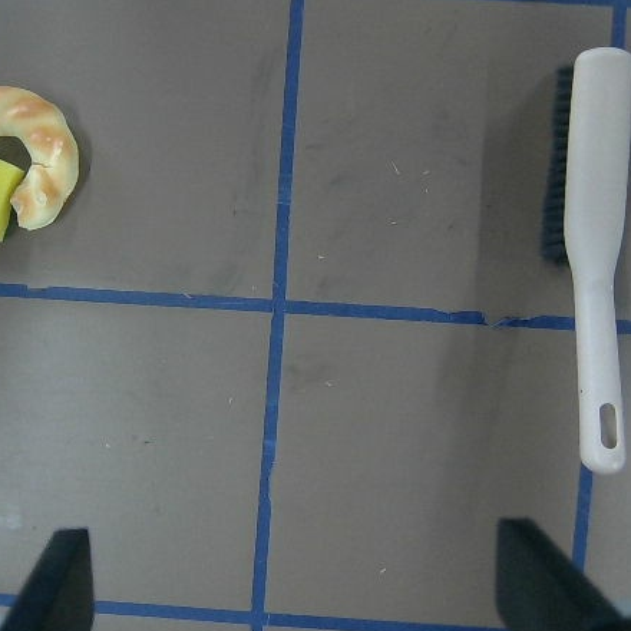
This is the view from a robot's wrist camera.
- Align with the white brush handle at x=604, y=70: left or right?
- Right
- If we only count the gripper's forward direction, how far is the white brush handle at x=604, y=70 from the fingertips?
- 30.0 cm
